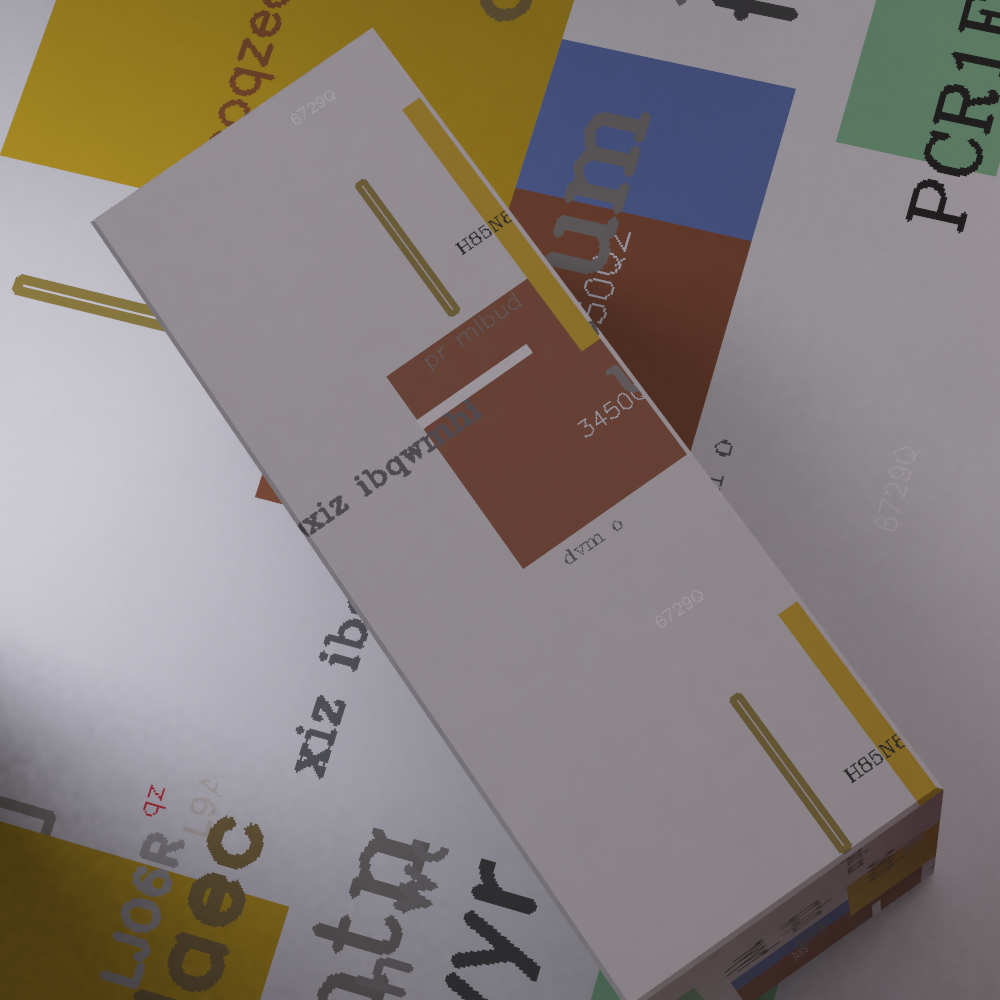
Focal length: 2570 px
### I'd like the distance from the camera to the box @ (529, 539). (in m)
0.424

### In this image, which is closer: the spot at pixel (650, 422) or the spot at pixel (530, 232)?
spot at pixel (650, 422)

### How far does the spot at pixel (244, 386) lie from the point of view of this shot? (in m)
0.438

### How far off is the spot at pixel (949, 340) from whoever took this picture? (in m)
0.530

